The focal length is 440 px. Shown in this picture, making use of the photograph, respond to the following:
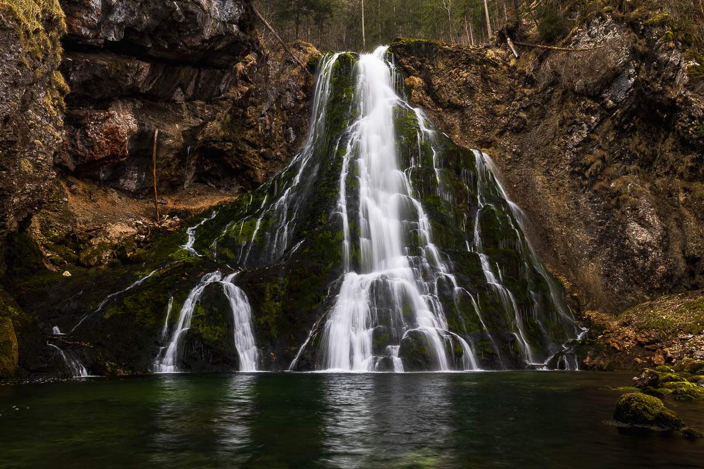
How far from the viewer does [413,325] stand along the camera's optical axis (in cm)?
1391

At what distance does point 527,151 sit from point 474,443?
21592 millimetres

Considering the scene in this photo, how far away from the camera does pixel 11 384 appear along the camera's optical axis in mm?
9711

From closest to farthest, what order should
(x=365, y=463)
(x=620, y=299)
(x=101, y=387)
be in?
(x=365, y=463), (x=101, y=387), (x=620, y=299)

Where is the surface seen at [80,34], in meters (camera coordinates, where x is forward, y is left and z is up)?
(19.50, 12.12, 8.90)

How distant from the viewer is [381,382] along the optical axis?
10297 mm

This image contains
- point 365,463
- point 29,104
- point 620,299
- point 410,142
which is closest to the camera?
point 365,463

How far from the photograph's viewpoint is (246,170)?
25.9m

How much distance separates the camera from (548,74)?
25.0 m

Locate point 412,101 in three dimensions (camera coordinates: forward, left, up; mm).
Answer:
(27141, -3767, 8280)

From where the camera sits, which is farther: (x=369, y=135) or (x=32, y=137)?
(x=369, y=135)

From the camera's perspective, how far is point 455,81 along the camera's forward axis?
2747 centimetres

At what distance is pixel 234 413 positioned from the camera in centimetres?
691

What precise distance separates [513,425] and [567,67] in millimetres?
23351

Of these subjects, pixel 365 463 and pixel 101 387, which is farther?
pixel 101 387

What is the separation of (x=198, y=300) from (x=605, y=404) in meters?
11.3

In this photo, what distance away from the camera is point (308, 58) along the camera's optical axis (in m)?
29.6

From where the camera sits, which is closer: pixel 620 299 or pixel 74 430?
pixel 74 430

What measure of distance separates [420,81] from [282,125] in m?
9.25

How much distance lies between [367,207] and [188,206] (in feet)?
36.9

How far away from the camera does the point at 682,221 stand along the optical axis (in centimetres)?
1827

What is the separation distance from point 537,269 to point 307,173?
38.7 ft

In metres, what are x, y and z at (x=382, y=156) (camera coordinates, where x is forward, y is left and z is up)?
(21.45, -1.48, 3.84)
